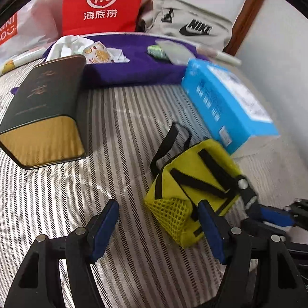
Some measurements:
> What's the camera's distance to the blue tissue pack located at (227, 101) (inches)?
About 5.6 in.
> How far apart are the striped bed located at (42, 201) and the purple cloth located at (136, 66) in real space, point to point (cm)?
Roughly 20.5 cm.
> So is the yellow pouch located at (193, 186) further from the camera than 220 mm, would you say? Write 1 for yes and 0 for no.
0
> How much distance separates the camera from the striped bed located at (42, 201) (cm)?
Around 10.3 cm.
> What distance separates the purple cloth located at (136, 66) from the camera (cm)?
The depth is 18.3 cm.
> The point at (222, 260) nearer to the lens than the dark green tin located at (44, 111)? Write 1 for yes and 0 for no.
1
